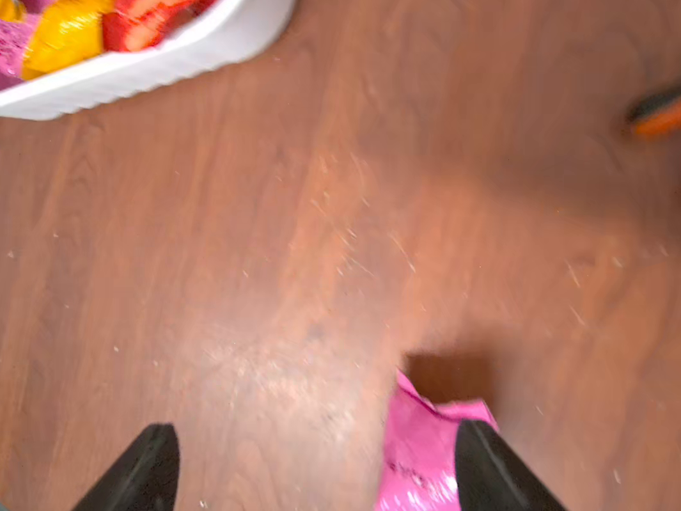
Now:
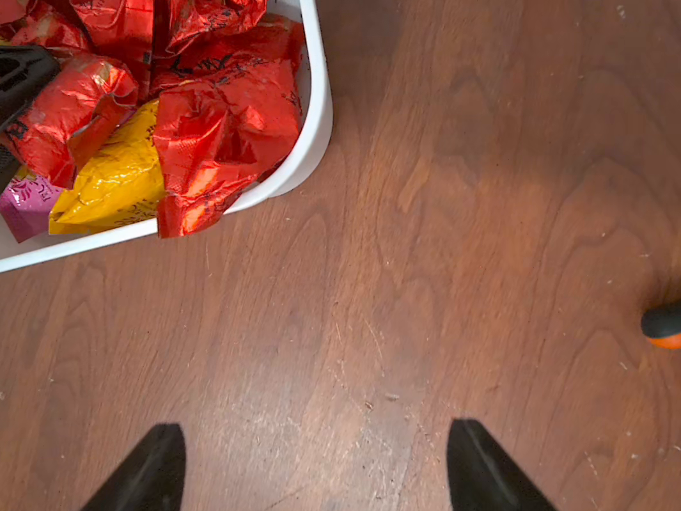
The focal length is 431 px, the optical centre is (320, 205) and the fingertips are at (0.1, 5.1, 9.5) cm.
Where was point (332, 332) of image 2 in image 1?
[317, 165]
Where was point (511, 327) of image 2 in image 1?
[494, 142]
